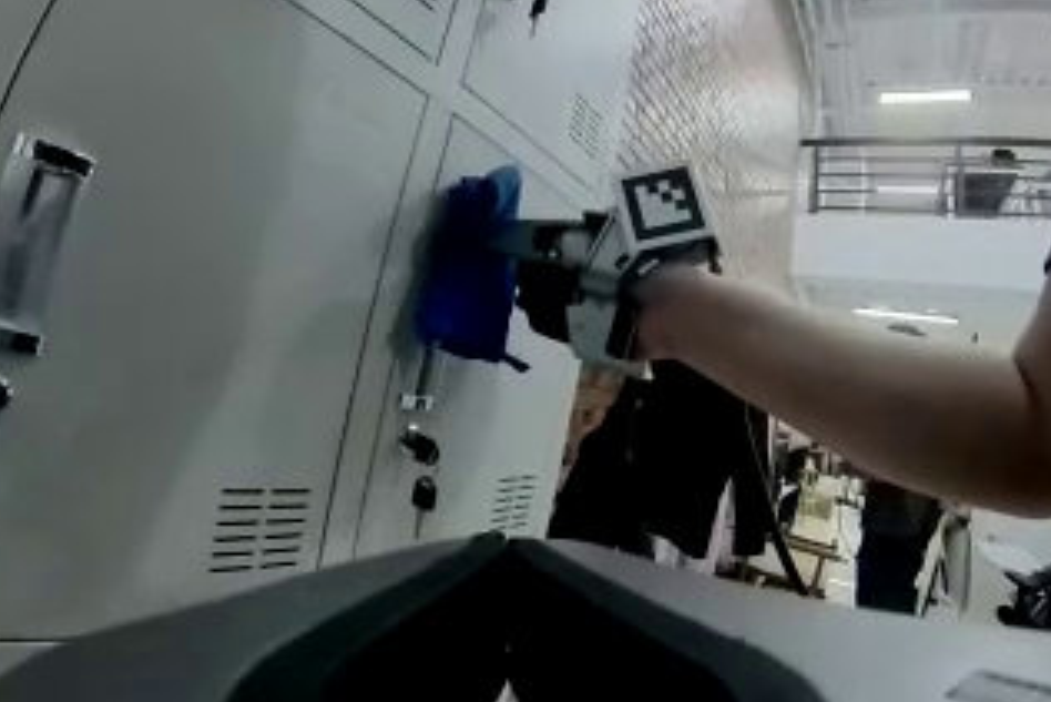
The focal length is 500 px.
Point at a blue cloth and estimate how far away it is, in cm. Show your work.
Pixel: (463, 291)
Edge pixels: (466, 178), (469, 358)
Size in the image = √((469 − 466)² + (358 − 178)²) = 180 px
Actual size ≈ 14.7 cm
Distance = focal length × actual size / size in the image = 500 × 14.7 / 180 = 40.8 cm
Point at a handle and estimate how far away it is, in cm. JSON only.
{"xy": [44, 174], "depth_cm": 19.7}
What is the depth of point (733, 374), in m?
0.345
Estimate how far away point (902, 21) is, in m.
3.673
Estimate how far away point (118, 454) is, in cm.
23.3
